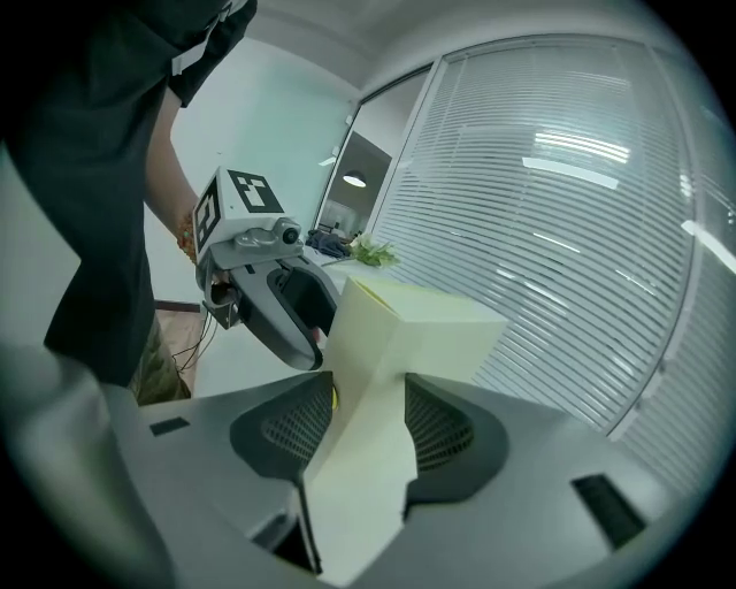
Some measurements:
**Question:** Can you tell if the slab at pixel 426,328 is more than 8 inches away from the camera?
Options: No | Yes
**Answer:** No

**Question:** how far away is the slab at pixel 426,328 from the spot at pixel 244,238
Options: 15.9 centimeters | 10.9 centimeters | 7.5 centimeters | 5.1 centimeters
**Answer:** 15.9 centimeters

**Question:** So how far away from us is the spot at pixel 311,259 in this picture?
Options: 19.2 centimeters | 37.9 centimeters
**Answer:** 37.9 centimeters

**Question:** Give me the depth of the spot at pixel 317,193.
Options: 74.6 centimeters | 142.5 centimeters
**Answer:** 142.5 centimeters

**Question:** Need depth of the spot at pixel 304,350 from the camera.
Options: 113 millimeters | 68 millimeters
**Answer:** 113 millimeters

